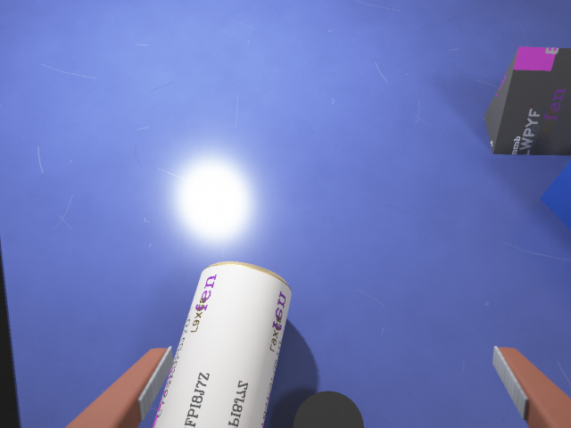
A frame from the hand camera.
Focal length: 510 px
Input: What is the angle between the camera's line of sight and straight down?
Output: 30°
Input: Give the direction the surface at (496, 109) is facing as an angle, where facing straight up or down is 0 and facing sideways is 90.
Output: 90°
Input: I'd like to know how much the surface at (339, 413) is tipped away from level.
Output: 0°
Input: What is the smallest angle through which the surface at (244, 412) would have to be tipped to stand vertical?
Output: 47°
